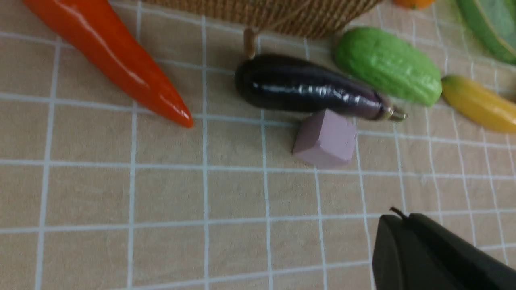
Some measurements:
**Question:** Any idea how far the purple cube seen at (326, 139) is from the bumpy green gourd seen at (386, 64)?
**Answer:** ~102 millimetres

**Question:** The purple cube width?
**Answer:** 49 millimetres

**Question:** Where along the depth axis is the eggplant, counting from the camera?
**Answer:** It's 271 millimetres away.

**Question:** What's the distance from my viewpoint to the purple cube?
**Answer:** It's about 273 millimetres away.

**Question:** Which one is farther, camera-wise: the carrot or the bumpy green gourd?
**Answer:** The bumpy green gourd.

